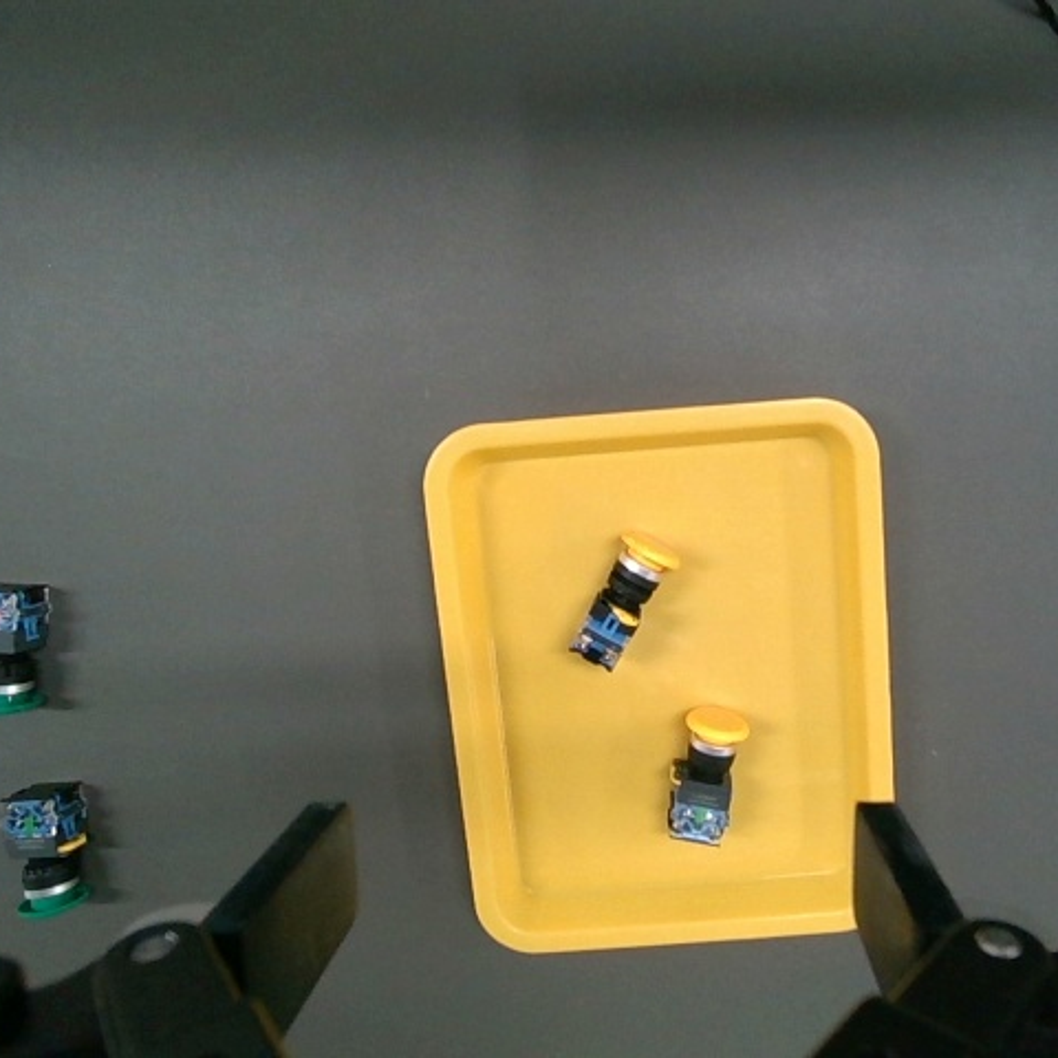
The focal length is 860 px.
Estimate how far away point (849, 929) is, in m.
0.534
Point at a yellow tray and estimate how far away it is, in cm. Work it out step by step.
Position in the image: (527, 662)
Edge pixels: (647, 410), (687, 942)
Apparent size = sqrt((687 - 647)**2 + (942 - 410)**2) = 534 px
Physical size ~ 33.3 cm
Depth = focal length * physical size / apparent size = 860 * 33.3 / 534 = 53.6 cm
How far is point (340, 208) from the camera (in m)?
0.506
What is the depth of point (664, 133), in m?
0.499
